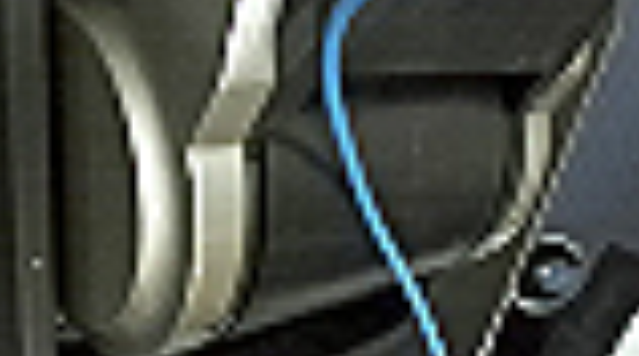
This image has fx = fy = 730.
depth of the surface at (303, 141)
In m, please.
0.217

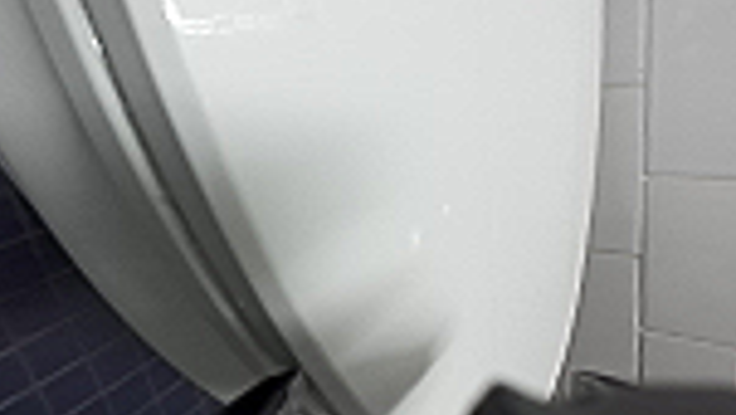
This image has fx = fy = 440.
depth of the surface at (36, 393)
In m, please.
0.441

